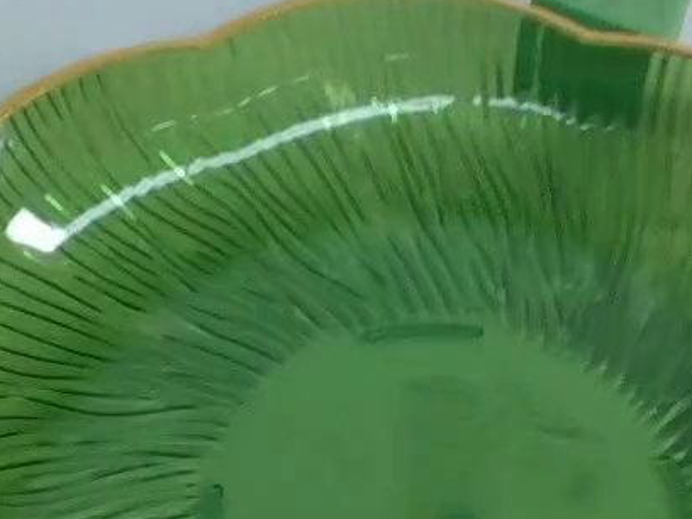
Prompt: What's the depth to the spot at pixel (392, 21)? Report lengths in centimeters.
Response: Roughly 36.6 cm from the viewpoint.

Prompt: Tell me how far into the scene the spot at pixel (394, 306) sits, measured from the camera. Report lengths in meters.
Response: About 0.350 m from the camera.

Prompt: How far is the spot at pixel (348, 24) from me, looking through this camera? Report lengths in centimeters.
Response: Roughly 36.3 cm.

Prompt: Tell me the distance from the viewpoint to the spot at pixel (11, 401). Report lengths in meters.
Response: Its depth is about 0.317 m.

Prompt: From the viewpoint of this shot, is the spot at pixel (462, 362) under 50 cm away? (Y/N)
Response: Y

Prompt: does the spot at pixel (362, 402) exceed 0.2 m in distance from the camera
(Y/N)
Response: Y

